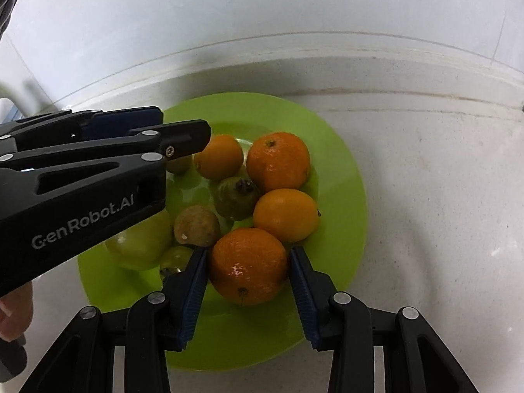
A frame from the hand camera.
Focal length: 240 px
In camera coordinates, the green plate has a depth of 4 in.
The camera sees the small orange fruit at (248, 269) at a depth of 4 in.
